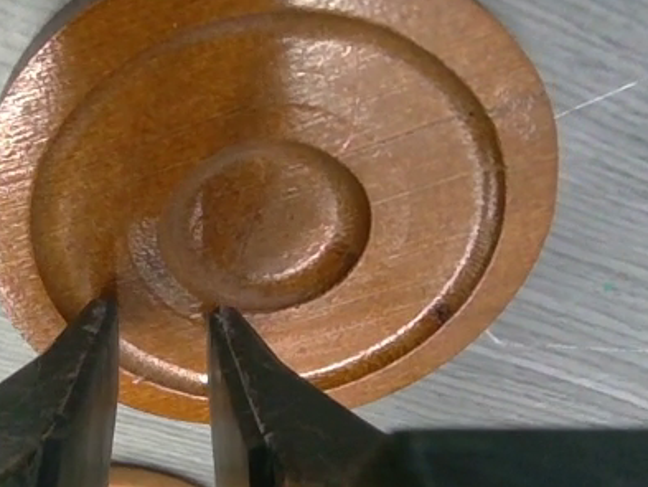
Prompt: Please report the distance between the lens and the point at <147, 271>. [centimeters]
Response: Around 14.0cm.

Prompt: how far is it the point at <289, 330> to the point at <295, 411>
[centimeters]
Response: Around 6.6cm.

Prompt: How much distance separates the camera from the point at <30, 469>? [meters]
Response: Around 0.063m.

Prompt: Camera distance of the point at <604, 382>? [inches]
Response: Around 7.8in.

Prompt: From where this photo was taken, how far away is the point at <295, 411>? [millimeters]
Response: Around 88mm.

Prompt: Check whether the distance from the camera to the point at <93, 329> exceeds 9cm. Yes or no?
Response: Yes.

